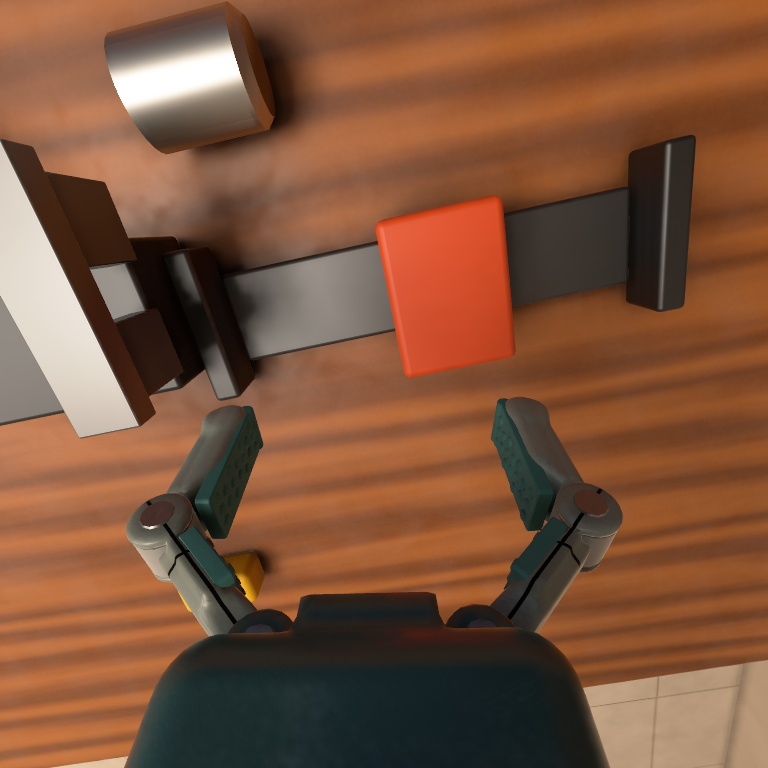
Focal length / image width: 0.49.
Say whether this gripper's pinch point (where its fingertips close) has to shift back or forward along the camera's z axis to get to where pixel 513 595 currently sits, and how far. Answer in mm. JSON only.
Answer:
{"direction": "back", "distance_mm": 47}

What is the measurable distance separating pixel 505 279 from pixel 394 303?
0.180 ft

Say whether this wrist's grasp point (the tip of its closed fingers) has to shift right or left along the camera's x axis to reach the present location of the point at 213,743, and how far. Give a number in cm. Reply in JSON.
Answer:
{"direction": "left", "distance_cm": 1.7}

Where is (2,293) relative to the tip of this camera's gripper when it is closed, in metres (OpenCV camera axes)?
(-0.132, -0.043, 0.020)

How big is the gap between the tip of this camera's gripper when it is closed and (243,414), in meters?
0.038

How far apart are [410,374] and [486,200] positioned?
0.295ft

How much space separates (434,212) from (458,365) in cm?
7.5

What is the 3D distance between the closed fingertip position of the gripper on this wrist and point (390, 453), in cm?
18.8

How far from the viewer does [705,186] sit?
0.239 metres

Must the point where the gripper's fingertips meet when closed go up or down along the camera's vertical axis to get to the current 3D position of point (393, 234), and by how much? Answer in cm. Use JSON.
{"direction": "up", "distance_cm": 8.0}

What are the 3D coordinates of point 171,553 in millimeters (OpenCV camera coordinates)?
(-42, 34, 79)

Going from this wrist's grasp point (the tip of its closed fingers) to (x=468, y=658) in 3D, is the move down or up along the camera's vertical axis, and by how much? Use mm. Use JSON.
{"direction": "down", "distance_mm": 24}

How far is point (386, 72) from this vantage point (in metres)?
0.215

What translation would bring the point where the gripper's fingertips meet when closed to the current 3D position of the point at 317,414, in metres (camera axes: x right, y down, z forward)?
(-0.046, 0.012, 0.170)

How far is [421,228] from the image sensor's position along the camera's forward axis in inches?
7.20

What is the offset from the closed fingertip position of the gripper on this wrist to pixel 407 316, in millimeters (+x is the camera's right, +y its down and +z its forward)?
(14, -44, 78)

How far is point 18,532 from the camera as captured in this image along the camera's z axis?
323 millimetres

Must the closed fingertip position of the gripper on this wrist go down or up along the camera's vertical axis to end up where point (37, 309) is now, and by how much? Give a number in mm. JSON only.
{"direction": "up", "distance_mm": 37}

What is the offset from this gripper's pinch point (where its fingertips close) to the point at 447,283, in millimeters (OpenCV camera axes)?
(33, -59, 73)

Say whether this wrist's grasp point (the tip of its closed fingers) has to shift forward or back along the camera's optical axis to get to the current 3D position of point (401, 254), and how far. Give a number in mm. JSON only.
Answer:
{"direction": "forward", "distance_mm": 67}
